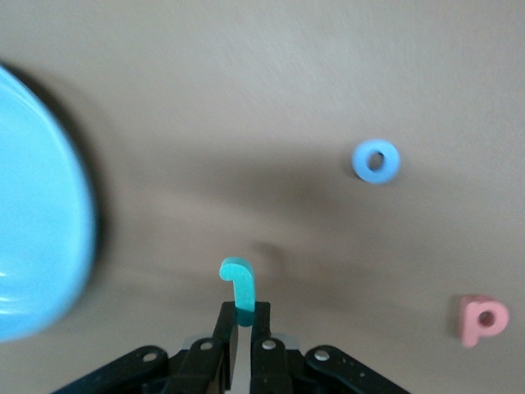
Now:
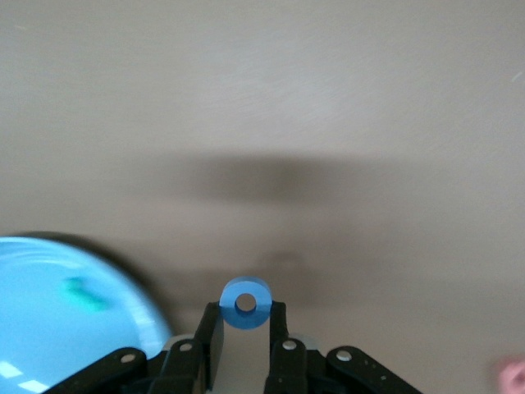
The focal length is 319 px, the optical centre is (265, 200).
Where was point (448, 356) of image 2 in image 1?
[407, 282]
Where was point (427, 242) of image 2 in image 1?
[408, 134]
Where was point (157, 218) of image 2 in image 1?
[98, 53]
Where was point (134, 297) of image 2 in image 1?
[54, 134]
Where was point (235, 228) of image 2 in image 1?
[184, 79]
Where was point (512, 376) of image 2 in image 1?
[475, 314]
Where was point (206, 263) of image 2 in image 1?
[146, 118]
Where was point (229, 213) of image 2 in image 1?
[179, 59]
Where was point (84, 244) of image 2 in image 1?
[13, 72]
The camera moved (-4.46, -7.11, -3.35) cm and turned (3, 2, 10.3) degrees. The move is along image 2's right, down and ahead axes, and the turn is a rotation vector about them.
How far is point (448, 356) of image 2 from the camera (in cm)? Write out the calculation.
Same point in image 1: (407, 282)
Lens distortion: small
Corrected for the turn = (407, 282) rotated by (-3, -2, -10.3) degrees = (409, 273)
Disparity in y = 273 − 356 = -83 px
Pixels from centre = 273 − 200 = 73 px
Depth = (focal length × move down − pixels from centre × move ahead) / disparity = (319 × (-7.11) − 73 × (-3.35)) / (-83) = (-2268.09 − (-244.55)) / (-83) = -2023.54 / (-83) = 24.4 cm
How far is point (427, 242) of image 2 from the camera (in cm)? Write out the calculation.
Same point in image 1: (408, 134)
Lens distortion: small
Corrected for the turn = (408, 134) rotated by (-3, -2, -10.3) degrees = (381, 129)
Disparity in y = 129 − 242 = -113 px
Pixels from centre = 129 − 200 = -71 px
Depth = (focal length × move down − pixels from centre × move ahead) / disparity = (319 × (-7.11) − (-71) × (-3.35)) / (-113) = (-2268.09 − 237.85) / (-113) = -2505.94 / (-113) = 22.2 cm
